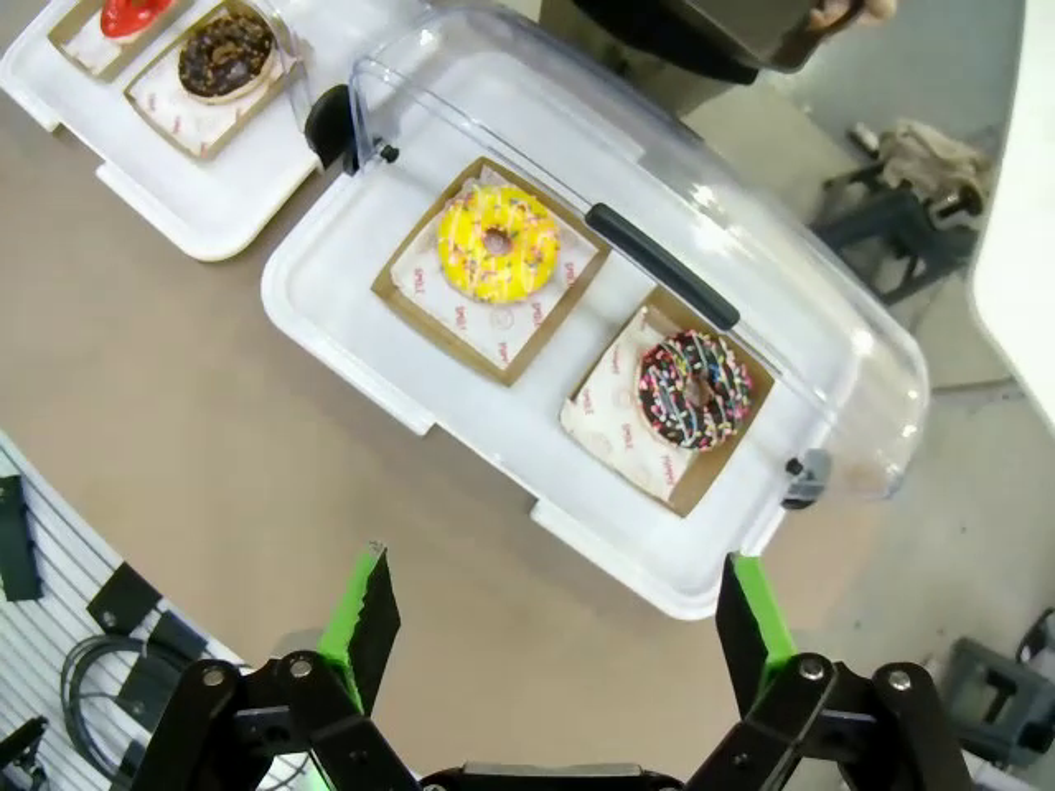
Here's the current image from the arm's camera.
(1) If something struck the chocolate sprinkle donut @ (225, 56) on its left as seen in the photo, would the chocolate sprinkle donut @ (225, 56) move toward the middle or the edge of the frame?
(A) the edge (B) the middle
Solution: B
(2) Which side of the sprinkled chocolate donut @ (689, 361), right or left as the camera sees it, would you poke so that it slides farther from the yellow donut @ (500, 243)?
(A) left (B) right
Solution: A
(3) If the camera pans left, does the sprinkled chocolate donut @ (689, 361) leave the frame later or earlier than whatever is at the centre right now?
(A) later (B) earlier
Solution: B
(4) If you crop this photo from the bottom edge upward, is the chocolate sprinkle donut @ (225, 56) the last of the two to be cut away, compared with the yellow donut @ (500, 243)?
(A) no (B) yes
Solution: B
